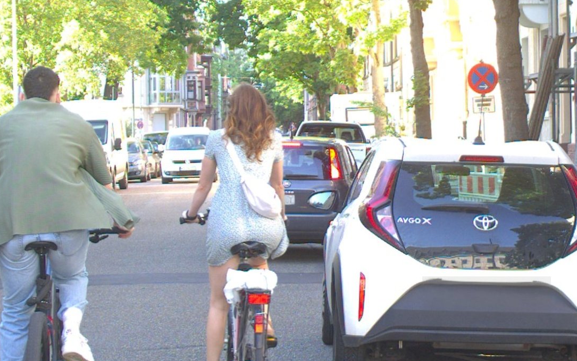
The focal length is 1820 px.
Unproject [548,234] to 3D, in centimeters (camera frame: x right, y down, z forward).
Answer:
(150, 31, 1050)

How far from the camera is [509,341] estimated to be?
10.3 metres

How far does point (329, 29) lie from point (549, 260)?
6199cm

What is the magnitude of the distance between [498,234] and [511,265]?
20 centimetres

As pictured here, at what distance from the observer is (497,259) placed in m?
10.4

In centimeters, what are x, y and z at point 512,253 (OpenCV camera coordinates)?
(128, 42, 1042)

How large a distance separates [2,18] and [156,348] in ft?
190

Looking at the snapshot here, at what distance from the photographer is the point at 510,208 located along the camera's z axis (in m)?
10.5

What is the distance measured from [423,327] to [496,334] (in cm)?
42

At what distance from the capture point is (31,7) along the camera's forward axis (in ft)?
220

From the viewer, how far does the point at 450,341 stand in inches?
408

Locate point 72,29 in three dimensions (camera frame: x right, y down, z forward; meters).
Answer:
(-7.97, -5.52, 67.35)

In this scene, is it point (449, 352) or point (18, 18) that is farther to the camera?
point (18, 18)

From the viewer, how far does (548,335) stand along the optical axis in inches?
409

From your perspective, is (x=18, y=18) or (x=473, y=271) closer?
(x=473, y=271)

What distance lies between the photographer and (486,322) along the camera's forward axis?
10.4m

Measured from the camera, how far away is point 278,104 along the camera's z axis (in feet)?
31.9

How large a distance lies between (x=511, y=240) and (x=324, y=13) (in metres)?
61.3

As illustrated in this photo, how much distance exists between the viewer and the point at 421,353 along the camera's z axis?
10.9 m

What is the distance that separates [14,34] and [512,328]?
58.5 meters
